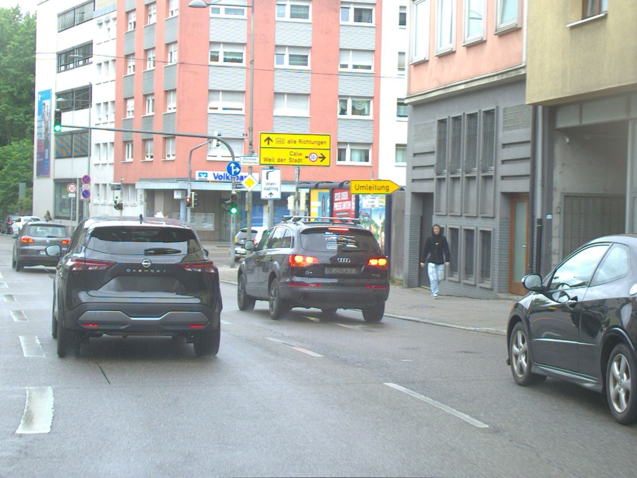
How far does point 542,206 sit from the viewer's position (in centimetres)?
2828

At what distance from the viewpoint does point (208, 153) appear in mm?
79243

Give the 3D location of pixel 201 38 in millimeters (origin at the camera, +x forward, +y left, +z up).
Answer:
(78952, 6762, 11557)

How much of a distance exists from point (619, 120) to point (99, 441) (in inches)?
694

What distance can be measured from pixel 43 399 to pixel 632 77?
1420cm

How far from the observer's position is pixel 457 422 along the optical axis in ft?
35.1

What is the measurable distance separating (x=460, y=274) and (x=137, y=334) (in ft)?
66.5

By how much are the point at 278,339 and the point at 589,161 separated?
37.0ft

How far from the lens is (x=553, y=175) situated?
2765cm

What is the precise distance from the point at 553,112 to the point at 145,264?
15027mm

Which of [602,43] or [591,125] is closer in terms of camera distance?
[602,43]

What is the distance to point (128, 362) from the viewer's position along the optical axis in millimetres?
14815

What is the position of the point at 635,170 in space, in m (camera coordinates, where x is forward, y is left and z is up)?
(27.89, -6.49, 1.39)

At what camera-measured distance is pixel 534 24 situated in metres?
28.7

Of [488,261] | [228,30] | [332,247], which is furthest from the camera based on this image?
[228,30]

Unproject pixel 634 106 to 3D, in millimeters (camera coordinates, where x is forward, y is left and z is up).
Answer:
(24485, -5676, 2375)

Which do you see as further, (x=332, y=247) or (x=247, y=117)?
(x=247, y=117)

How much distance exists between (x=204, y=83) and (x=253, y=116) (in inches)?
135

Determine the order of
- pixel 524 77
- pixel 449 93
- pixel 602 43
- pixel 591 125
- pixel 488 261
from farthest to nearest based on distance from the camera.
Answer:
1. pixel 449 93
2. pixel 488 261
3. pixel 524 77
4. pixel 591 125
5. pixel 602 43

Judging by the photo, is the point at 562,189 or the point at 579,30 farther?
the point at 562,189

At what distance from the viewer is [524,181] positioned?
29685 millimetres

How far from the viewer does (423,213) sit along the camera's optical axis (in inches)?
1489

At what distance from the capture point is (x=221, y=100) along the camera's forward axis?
261ft
